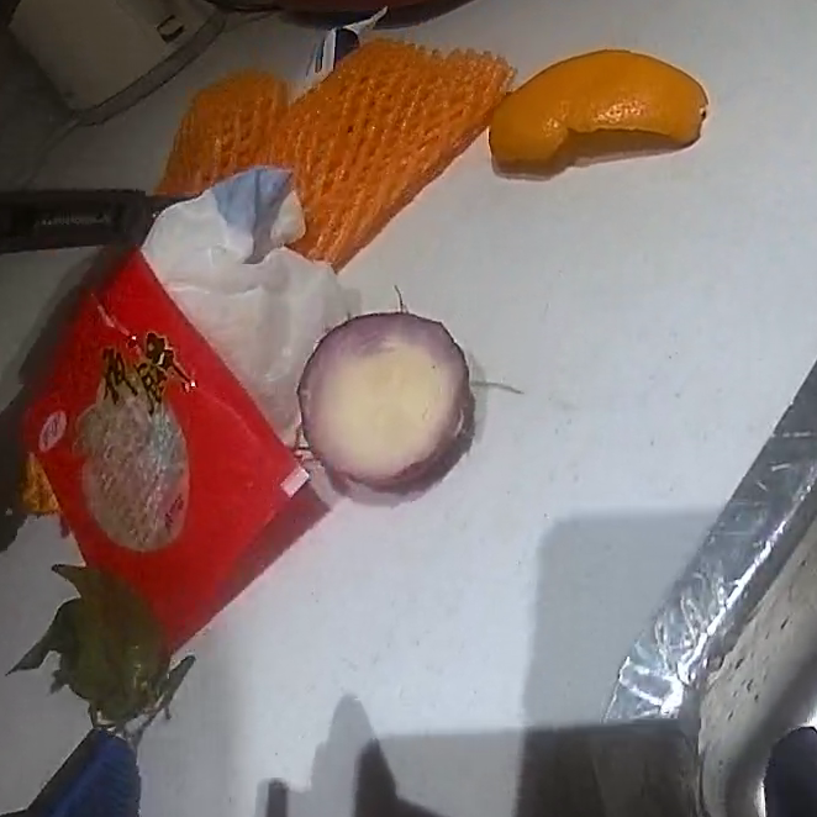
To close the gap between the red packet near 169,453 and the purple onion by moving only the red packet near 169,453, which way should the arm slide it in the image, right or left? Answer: right
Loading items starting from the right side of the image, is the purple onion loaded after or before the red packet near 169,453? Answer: before
